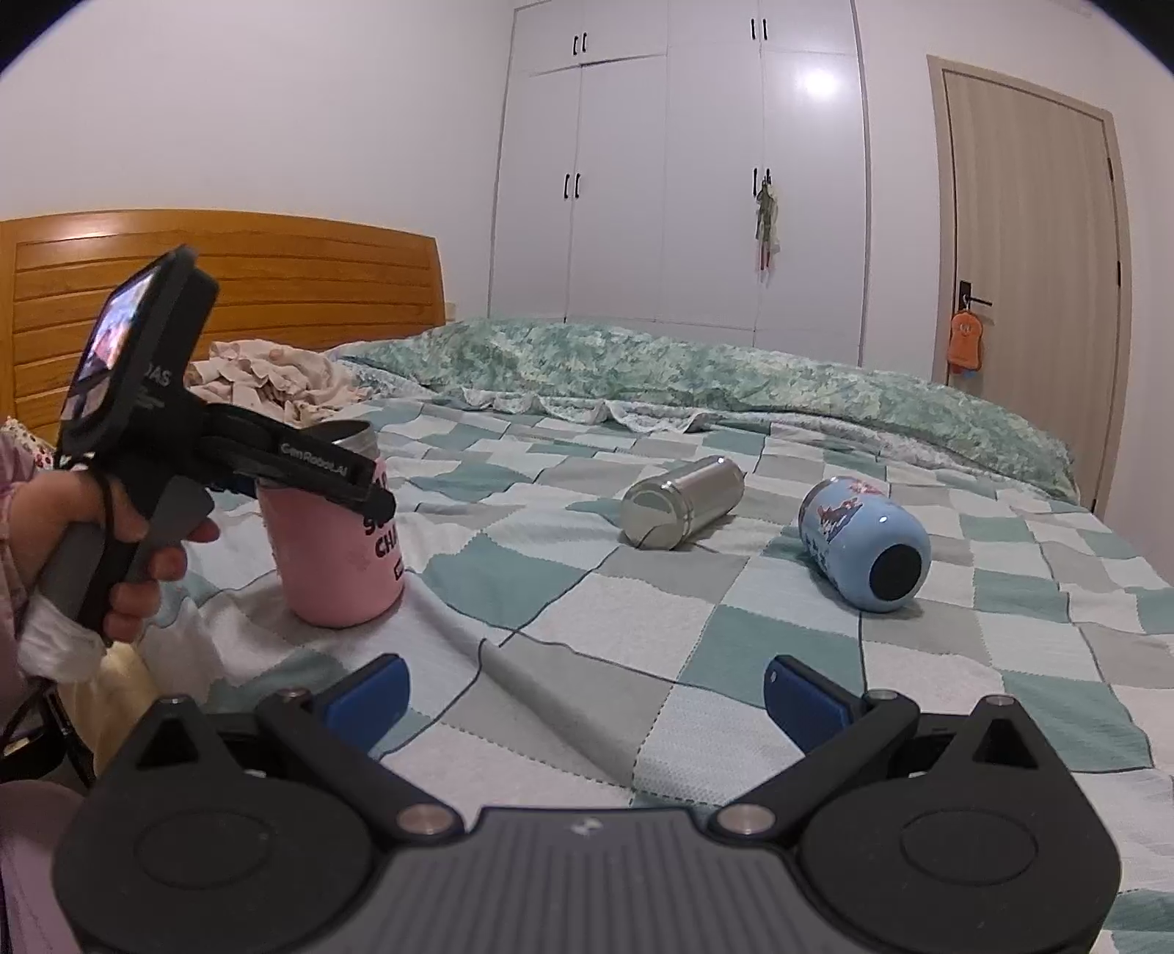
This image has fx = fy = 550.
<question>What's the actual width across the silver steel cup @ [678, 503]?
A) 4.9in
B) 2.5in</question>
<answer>B</answer>
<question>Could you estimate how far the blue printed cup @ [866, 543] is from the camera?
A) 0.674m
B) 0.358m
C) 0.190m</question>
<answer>B</answer>
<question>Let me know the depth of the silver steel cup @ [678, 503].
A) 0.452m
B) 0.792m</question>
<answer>A</answer>
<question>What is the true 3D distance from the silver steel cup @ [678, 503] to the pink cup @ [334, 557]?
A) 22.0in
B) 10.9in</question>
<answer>B</answer>
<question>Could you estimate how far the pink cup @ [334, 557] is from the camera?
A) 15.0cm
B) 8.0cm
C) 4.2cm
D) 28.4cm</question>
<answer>D</answer>
